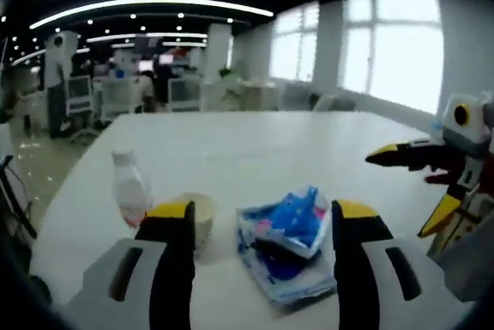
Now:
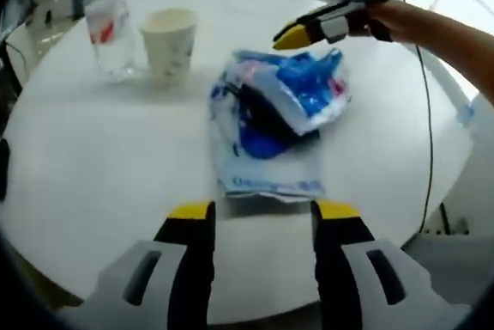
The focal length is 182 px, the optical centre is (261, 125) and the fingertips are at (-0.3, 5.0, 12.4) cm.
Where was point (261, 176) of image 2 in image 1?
[295, 288]
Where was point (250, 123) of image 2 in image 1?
[274, 262]
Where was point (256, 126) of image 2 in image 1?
[278, 262]
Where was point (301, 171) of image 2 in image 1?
[318, 275]
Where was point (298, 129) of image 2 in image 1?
[307, 256]
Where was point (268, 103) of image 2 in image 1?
[281, 248]
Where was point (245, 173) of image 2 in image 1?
[285, 290]
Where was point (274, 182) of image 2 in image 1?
[305, 288]
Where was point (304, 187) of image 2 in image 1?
[324, 283]
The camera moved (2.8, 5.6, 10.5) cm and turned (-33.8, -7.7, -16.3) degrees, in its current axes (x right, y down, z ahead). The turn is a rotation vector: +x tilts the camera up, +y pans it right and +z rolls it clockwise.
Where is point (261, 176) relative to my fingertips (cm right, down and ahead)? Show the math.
In image 1: (295, 288)
Lens distortion: too large to triangulate
Depth by eye ≈ 16.1 cm
Right of the camera = (x - centre x) · depth / focal length = (261 - 261) · 16.1 / 182 = 0.0 cm
Down from the camera = (y - centre y) · depth / focal length = (176 - 125) · 16.1 / 182 = 4.5 cm
From the fingertips = (right, down, depth) - fingertips = (0.0, 4.5, 16.1) - (-0.3, 5.0, 12.4) = (0.3, -0.5, 3.7) cm
Between the fingers? no
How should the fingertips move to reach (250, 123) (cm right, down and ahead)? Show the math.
In image 1: (274, 262)
Lens distortion: too large to triangulate
Depth by eye ≈ 18.9 cm
Right of the camera = (x - centre x) · depth / focal length = (250 - 261) · 18.9 / 182 = -1.1 cm
Down from the camera = (y - centre y) · depth / focal length = (123 - 125) · 18.9 / 182 = -0.2 cm
From the fingertips = (right, down, depth) - fingertips = (-1.1, -0.2, 18.9) - (-0.3, 5.0, 12.4) = (-0.8, -5.2, 6.5) cm
Between the fingers? no
